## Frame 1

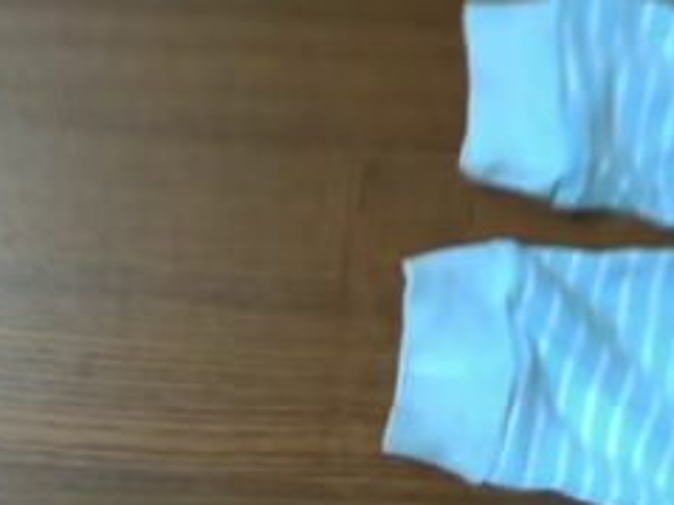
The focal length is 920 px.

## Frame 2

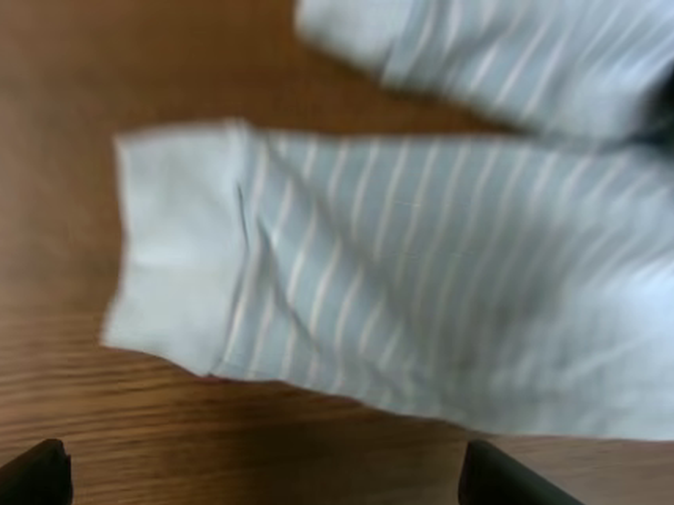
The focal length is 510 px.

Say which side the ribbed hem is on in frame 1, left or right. Right.
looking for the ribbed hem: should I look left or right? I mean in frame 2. Left.
